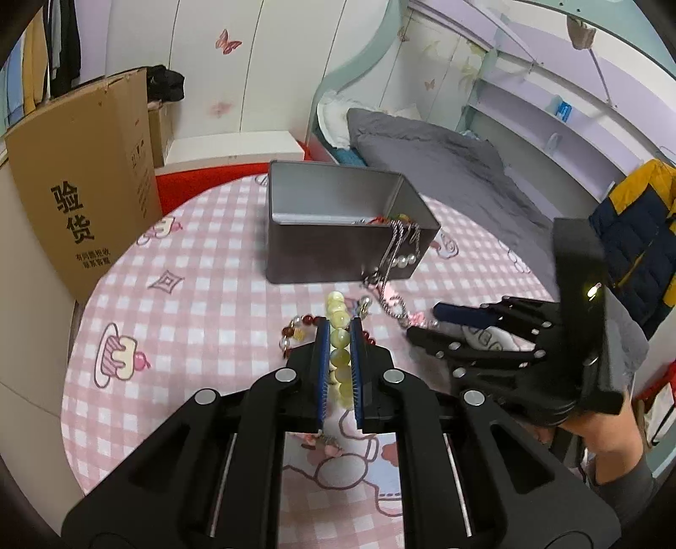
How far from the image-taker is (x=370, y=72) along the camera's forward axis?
117.4cm

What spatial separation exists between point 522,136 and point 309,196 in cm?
165.4

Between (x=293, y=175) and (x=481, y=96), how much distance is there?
6.400 ft

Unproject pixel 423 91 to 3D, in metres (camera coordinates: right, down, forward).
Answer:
(0.529, -1.078, 1.361)

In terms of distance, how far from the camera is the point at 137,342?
0.145 meters

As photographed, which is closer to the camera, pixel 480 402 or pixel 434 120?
pixel 480 402

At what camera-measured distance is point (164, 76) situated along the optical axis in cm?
62.2

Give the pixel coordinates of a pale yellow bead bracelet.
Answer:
[339,338]

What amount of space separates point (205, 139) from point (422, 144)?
42.57 inches

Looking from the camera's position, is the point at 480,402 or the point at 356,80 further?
the point at 356,80

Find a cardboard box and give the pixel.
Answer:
(85, 190)

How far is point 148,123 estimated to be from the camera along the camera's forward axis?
0.676 m

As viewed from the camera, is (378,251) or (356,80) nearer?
(378,251)

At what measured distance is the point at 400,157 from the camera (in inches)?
39.66

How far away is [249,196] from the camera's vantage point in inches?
11.43

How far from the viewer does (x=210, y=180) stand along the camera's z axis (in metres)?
0.959

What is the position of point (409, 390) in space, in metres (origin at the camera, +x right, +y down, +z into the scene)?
(0.021, 0.039, 0.070)

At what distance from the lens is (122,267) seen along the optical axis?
0.181m

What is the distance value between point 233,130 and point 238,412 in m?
1.411
